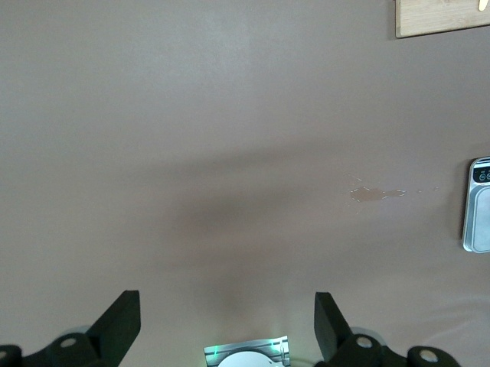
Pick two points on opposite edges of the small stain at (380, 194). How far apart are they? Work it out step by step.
True size ≈ 11.3 cm
Edge pixels: (350, 194), (404, 194)
Size in the image = 404 − 350 = 54 px
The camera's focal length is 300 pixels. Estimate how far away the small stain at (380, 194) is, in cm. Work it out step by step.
Distance = focal length × true size ÷ size in the image = 300 × 11.3 ÷ 54 = 62.8 cm
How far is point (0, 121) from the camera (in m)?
0.506
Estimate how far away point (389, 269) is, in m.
0.646
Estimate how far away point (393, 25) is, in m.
0.497
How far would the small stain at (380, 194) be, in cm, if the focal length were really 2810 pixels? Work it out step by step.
Distance = focal length × true size ÷ size in the image = 2810 × 11.3 ÷ 54 = 588.0 cm
